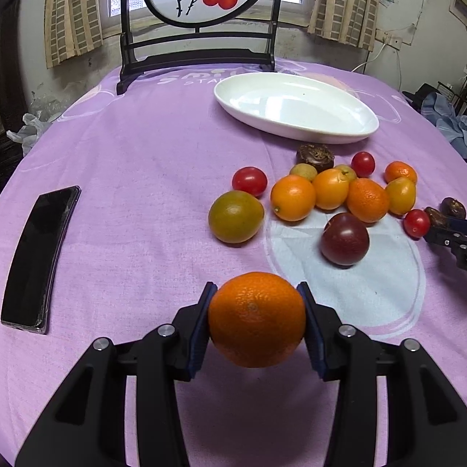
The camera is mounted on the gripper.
Tell me which of the dark plum and the dark wooden stand is more distant from the lens. Answer in JSON.
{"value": "dark wooden stand"}
How wide should I open the fingers to get around the greenish orange? (in mm) Answer in JSON.
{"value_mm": 36}
I'd like to know which is nearer the camera: the empty white oval dish or the greenish orange. Answer in JSON.
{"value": "greenish orange"}
